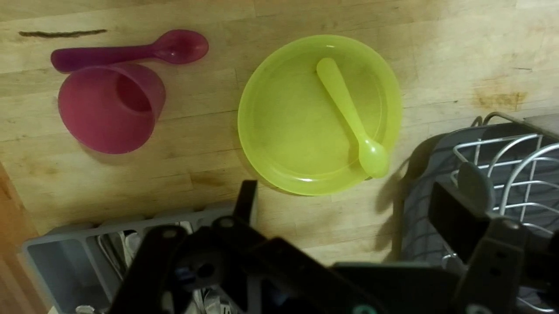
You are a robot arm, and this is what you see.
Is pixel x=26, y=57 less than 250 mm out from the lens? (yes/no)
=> No
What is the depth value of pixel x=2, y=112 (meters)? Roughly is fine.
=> That's 0.34 m.
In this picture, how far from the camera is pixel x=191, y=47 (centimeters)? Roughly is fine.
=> It's roughly 32 cm from the lens.
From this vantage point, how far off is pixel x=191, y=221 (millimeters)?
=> 370 mm, roughly.
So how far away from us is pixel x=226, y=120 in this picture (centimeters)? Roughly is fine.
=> About 37 cm from the camera.
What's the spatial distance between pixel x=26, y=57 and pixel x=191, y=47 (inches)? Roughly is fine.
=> About 6 in.
